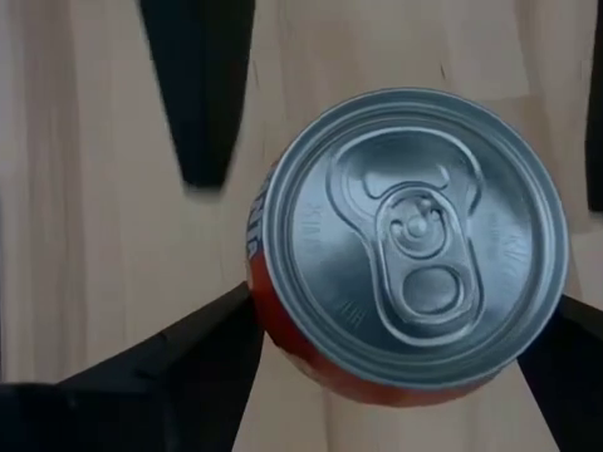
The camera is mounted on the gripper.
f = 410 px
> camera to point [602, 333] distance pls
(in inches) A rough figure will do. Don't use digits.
Three inches
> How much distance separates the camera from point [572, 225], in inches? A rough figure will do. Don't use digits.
Eight inches
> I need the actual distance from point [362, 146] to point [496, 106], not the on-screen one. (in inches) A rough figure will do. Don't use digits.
Seven inches
